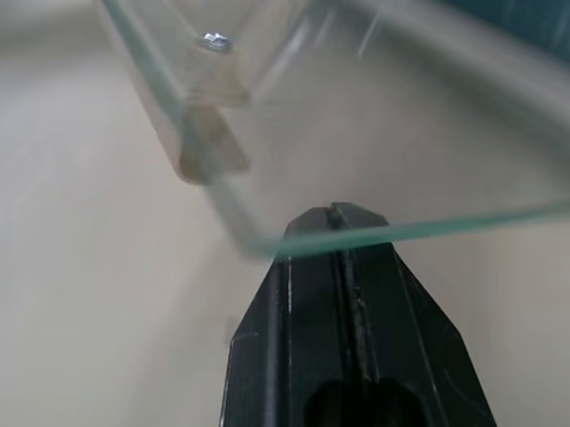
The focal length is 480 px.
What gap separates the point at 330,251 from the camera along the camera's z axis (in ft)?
0.24

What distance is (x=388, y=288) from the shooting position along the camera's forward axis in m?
0.07

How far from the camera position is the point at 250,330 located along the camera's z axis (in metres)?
0.07

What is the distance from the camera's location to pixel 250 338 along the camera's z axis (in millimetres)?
63

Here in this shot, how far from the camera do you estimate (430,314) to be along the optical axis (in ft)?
0.21

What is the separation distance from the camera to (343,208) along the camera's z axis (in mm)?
87

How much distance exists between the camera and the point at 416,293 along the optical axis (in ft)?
0.22

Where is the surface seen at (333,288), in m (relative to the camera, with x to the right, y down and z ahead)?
(0.007, 0.010, 0.068)

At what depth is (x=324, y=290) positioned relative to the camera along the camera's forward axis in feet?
0.22
